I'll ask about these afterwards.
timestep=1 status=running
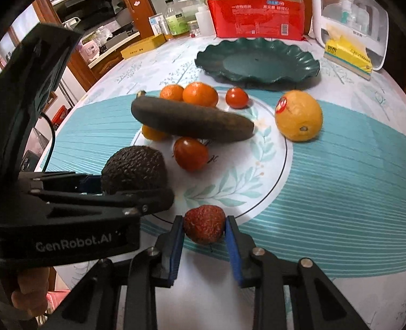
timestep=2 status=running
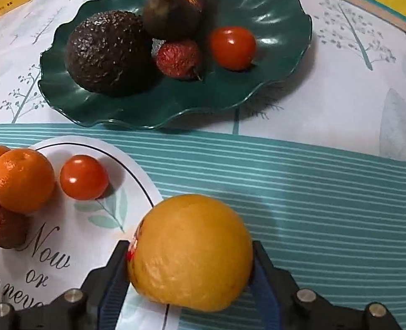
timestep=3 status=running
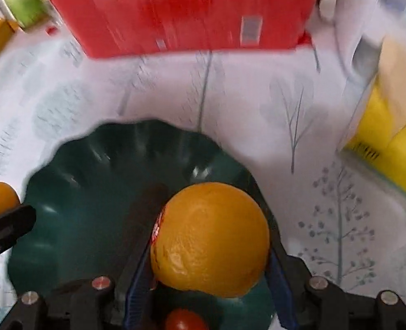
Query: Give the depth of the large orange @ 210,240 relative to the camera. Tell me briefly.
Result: Looks like 92 mm.
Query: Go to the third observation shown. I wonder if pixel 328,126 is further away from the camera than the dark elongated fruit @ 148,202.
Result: yes
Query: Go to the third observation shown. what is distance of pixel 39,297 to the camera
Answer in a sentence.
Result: That's 64 mm.
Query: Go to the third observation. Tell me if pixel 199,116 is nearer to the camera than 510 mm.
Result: yes
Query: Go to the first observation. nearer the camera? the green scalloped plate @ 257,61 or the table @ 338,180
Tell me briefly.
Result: the table
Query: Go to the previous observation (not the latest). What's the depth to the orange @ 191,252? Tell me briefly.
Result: 90 mm or so.
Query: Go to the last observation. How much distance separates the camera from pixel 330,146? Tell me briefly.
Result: Roughly 226 mm.
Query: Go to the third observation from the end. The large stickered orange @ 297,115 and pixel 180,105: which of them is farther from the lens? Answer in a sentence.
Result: I think pixel 180,105.
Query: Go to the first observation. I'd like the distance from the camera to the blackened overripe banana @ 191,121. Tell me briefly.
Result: Depth: 154 mm.
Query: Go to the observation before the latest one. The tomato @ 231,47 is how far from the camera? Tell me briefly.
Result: Maybe 157 mm.
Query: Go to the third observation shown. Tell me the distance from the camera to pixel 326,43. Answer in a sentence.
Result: It's roughly 286 mm from the lens.
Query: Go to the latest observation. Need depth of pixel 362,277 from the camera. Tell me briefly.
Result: 175 mm from the camera.
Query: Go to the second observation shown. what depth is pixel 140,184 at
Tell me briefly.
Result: Maybe 152 mm.
